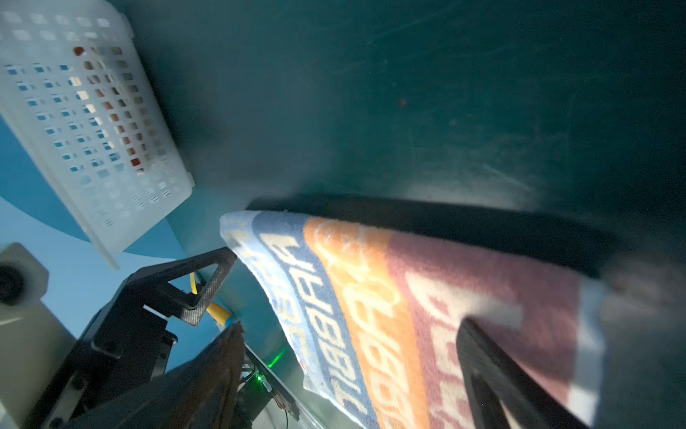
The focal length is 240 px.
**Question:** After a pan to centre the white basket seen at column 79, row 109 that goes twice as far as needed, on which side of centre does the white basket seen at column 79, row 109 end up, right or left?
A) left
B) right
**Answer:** B

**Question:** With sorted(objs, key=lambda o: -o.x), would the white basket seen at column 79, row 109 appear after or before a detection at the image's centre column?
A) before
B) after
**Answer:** B

